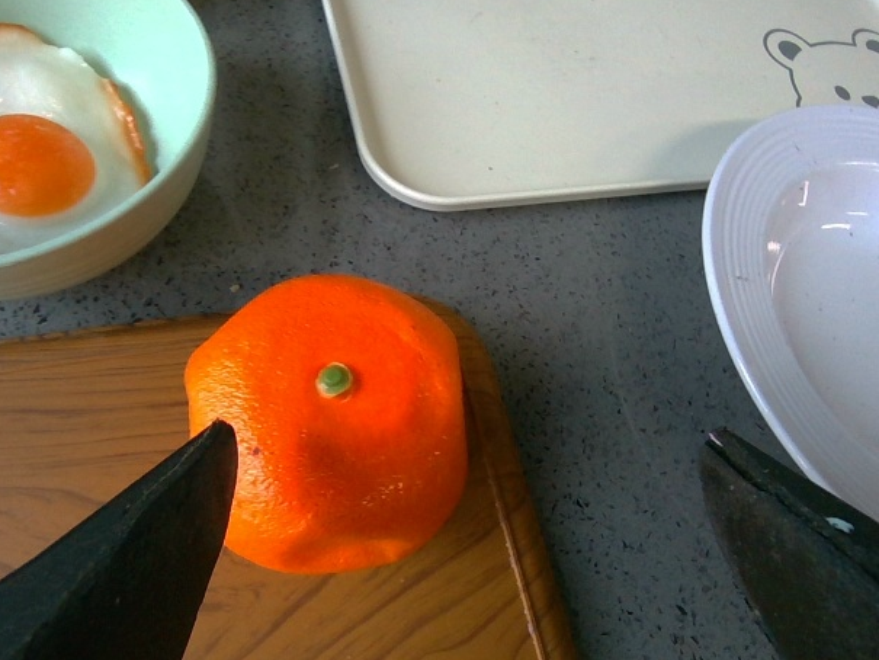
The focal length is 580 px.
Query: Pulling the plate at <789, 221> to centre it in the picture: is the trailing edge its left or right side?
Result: right
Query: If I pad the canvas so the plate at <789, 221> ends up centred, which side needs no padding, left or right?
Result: left
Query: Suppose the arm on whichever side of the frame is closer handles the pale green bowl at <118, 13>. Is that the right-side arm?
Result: no
